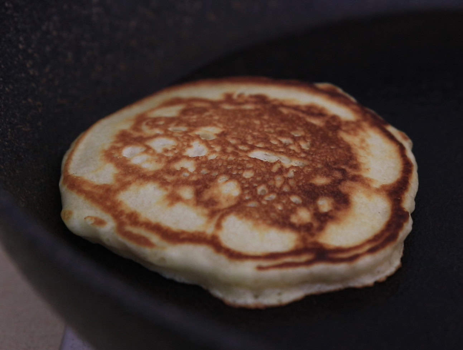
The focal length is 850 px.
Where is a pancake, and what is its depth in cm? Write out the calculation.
Location: (246, 188)
Endpoints: (62, 174), (412, 199)
Size in the image = √((412 - 62)² + (199 - 174)²) = 351 px
Actual size ≈ 11.2 cm
Distance = focal length · actual size / size in the image = 850 · 11.2 / 351 = 27.1 cm
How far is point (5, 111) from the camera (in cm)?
29.5
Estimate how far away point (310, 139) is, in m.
0.298
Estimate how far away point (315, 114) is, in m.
0.316
